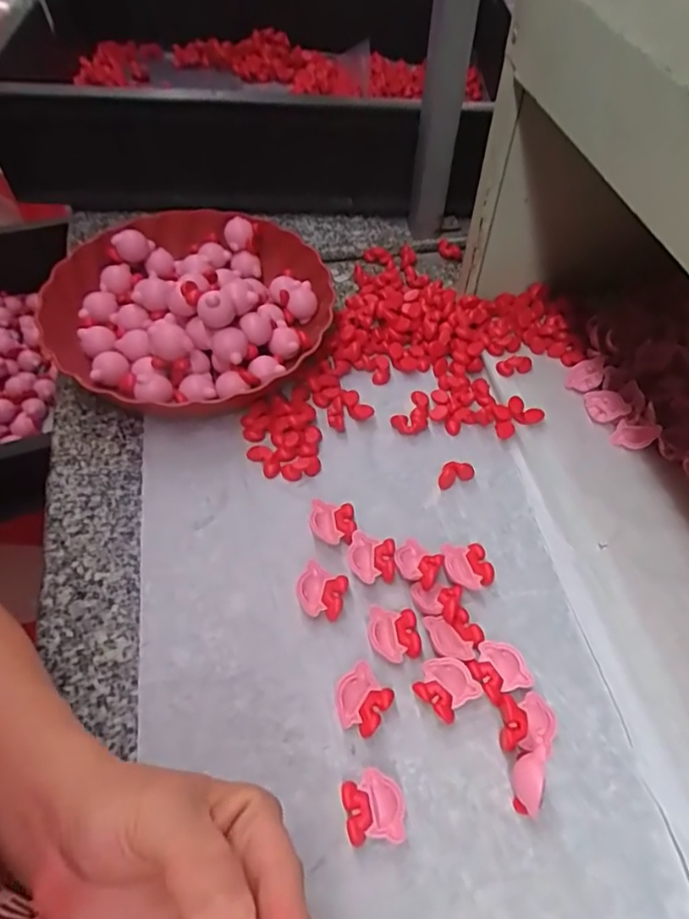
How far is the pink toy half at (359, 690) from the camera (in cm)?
36.2
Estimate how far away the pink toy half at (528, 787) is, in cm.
33.7
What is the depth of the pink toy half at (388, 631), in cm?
38.6
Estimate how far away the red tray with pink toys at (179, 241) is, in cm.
51.5
